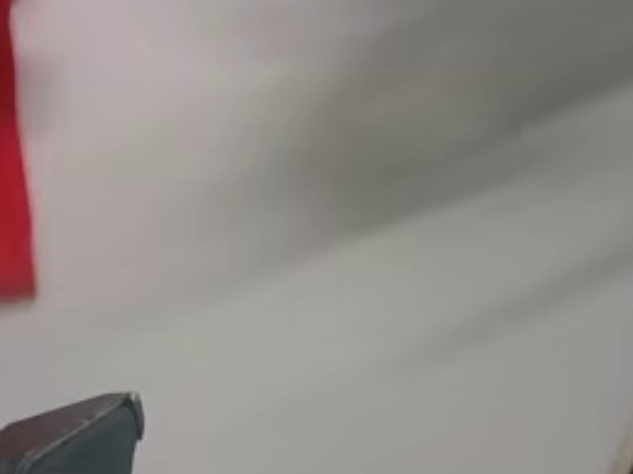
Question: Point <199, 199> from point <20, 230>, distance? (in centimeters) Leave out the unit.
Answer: 4.6

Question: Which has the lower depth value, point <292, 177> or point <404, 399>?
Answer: point <404, 399>

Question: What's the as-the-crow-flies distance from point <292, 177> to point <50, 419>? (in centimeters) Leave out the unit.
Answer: 17.7

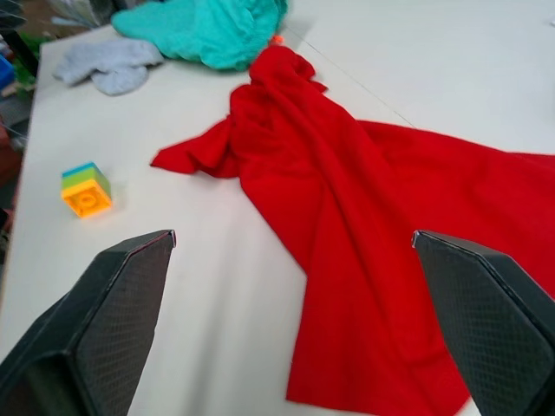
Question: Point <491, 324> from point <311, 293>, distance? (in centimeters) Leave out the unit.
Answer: 16.4

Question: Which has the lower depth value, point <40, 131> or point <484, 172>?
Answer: point <484, 172>

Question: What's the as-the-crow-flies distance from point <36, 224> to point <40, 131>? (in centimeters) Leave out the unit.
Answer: 17.2

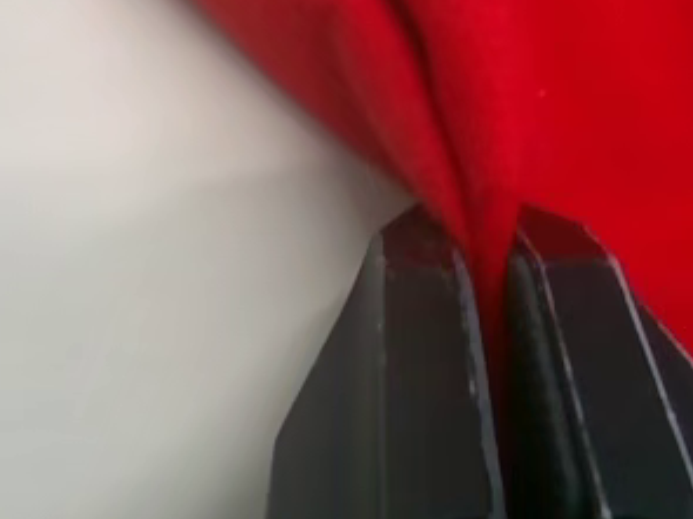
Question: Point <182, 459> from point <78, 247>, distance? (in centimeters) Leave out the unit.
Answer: 2.3

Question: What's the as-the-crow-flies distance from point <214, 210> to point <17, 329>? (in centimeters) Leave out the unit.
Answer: 2.2

